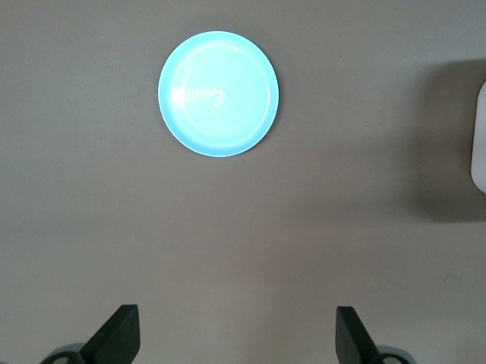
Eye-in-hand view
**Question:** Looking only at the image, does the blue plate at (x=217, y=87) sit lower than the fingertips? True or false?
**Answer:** False.

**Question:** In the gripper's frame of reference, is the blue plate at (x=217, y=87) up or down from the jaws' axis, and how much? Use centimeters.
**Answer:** Shift 20.2 centimeters up.

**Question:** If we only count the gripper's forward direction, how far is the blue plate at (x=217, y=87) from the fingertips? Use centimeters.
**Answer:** Roughly 37.1 centimeters ahead of the tips.

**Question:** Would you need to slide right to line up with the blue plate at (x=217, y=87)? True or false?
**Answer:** false

